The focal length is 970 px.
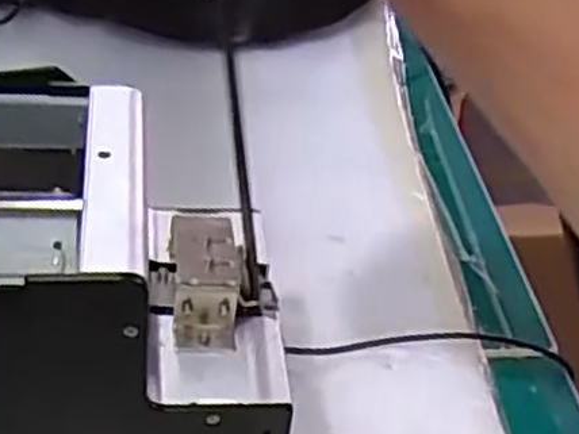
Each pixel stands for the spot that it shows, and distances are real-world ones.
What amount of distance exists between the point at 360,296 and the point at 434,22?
243 millimetres

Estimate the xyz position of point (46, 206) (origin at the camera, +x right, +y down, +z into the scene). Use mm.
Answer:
(-93, -4, 371)

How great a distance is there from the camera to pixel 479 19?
301 millimetres

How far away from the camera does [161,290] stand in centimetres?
41.8

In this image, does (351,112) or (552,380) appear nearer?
(552,380)

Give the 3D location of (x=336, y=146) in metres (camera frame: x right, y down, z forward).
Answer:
(0.030, -0.045, 0.627)

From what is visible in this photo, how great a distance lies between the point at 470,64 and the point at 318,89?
36.4 cm

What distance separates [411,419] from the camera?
0.46 meters

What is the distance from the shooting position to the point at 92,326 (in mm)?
329

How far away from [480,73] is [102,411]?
0.594 ft

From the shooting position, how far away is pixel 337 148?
0.62 m

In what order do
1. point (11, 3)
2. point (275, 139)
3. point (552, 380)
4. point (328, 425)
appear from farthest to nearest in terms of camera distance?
point (11, 3), point (275, 139), point (552, 380), point (328, 425)

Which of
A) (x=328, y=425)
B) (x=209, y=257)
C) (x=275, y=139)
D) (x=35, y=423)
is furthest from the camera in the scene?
(x=275, y=139)

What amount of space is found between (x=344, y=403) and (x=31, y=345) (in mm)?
182

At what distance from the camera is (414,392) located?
0.47 m

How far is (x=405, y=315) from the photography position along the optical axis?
1.692ft

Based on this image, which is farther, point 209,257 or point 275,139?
point 275,139

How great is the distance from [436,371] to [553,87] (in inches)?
8.26

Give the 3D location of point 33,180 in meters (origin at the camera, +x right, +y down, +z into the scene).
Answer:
(-0.112, -0.016, 0.425)

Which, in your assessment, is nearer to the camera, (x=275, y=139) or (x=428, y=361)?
(x=428, y=361)

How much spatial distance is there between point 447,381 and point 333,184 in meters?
0.16

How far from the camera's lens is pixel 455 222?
0.60 meters

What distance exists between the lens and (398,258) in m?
0.56
